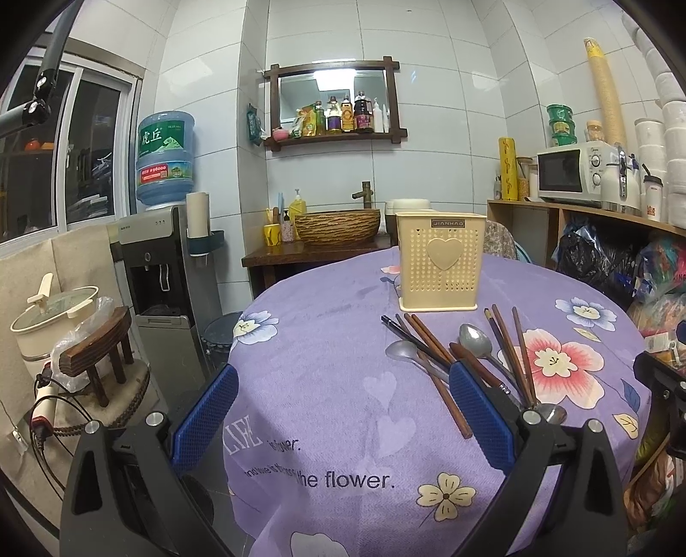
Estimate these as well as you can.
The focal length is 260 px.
<question>Tell me which of the point at (468,216) and the point at (300,450) sits nearer to the lens.</question>
<answer>The point at (300,450).</answer>
<question>Tell me which of the point at (461,199) and the point at (261,300) sits nearer to the lens.</question>
<answer>The point at (261,300).</answer>
<question>Tell me which of the point at (163,238) and the point at (359,75) sits nearer to the lens.</question>
<answer>The point at (163,238).</answer>
